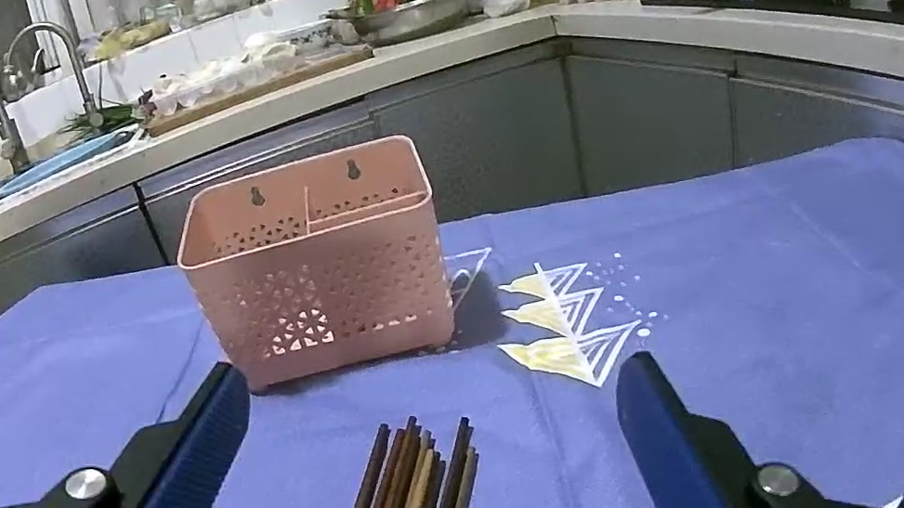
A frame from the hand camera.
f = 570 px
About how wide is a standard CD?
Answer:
About 12 centimetres.
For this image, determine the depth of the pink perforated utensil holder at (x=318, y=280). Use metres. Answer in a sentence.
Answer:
From the viewpoint of this photo, the pink perforated utensil holder at (x=318, y=280) is 0.35 m away.
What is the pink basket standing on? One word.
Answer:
Tablecloth
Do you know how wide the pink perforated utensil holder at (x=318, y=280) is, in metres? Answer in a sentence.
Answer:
From the image, the width of the pink perforated utensil holder at (x=318, y=280) is estimated at 0.16 m.
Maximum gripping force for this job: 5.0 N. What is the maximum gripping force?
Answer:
The maximum gripping force is 5.0 N.
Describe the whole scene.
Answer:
A gripper's two dark jaws reach over a table covered with a blue cloth that has white and yellow printed shapes. A pink perforated holder stands on the cloth, and a bundle of thin brown sticks is at the bottom of the view. Behind the table are grey cabinets and a kitchen counter with a faucet and various items.
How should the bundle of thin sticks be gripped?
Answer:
Gently around the middle, keeping them together.
